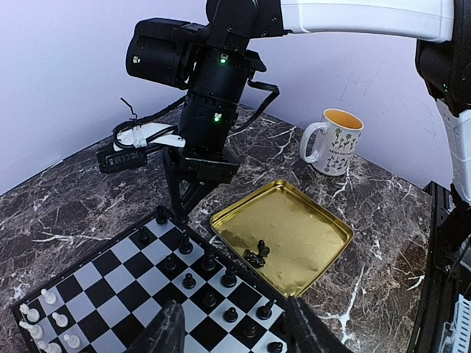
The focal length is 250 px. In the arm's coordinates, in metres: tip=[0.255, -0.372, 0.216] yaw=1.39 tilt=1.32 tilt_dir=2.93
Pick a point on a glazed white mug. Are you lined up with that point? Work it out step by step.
Glazed white mug: pixel (335, 135)
Spot straight below the gripper: below the image
Error right in the image: about 0.206 m
Error up in the image: about 0.357 m
Image right, in the arm's axes = (cos(yaw), sin(yaw)) = (cos(1.39), sin(1.39)) = (0.180, 0.984)
Image up, in the arm's axes = (-sin(yaw), cos(yaw)) = (-0.984, 0.180)
Move = error right * image right + error up * image up = 0.206 * (0.180, 0.984) + 0.357 * (-0.984, 0.180) = (-0.314, 0.267) m
New position = tip + move = (0.255, -0.372) + (-0.314, 0.267) = (-0.059, -0.105) m
Distance to move = sqrt((-0.314)^2 + 0.267^2) = 0.412 m
Lined up (within 0.02 m)? 0.412 >= 0.02, so no
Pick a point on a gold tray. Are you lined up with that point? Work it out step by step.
Gold tray: pixel (305, 237)
Spot straight below the gripper: below the image
Error right in the image: about 0.131 m
Error up in the image: about 0.197 m
Image right, in the arm's axes = (cos(yaw), sin(yaw)) = (cos(1.39), sin(1.39)) = (0.180, 0.984)
Image up, in the arm's axes = (-sin(yaw), cos(yaw)) = (-0.984, 0.180)
Move = error right * image right + error up * image up = 0.131 * (0.180, 0.984) + 0.197 * (-0.984, 0.180) = (-0.170, 0.164) m
New position = tip + move = (0.255, -0.372) + (-0.170, 0.164) = (0.085, -0.208) m
Distance to move = sqrt((-0.170)^2 + 0.164^2) = 0.236 m
Lined up (within 0.02 m)? 0.236 >= 0.02, so no
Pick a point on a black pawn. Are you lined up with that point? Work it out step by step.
Black pawn: pixel (229, 315)
Spot straight below the gripper: below the image
Error right in the image: about 0.012 m
Error up in the image: about 0.065 m
Image right, in the arm's axes = (cos(yaw), sin(yaw)) = (cos(1.39), sin(1.39)) = (0.180, 0.984)
Image up, in the arm's axes = (-sin(yaw), cos(yaw)) = (-0.984, 0.180)
Move = error right * image right + error up * image up = 0.012 * (0.180, 0.984) + 0.065 * (-0.984, 0.180) = (-0.062, 0.024) m
New position = tip + move = (0.255, -0.372) + (-0.062, 0.024) = (0.193, -0.348) m
Distance to move = sqrt((-0.062)^2 + 0.024^2) = 0.066 m
Lined up (within 0.02 m)? 0.066 >= 0.02, so no
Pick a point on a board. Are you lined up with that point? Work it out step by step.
Board: pixel (110, 294)
Spot straight below the gripper: below the image
Error right in the image: about -0.133 m
Error up in the image: about 0.078 m
Image right, in the arm's axes = (cos(yaw), sin(yaw)) = (cos(1.39), sin(1.39)) = (0.180, 0.984)
Image up, in the arm's axes = (-sin(yaw), cos(yaw)) = (-0.984, 0.180)
Move = error right * image right + error up * image up = -0.133 * (0.180, 0.984) + 0.078 * (-0.984, 0.180) = (-0.101, -0.117) m
New position = tip + move = (0.255, -0.372) + (-0.101, -0.117) = (0.154, -0.489) m
Distance to move = sqrt((-0.101)^2 + (-0.117)^2) = 0.155 m
Lined up (within 0.02 m)? 0.155 >= 0.02, so no
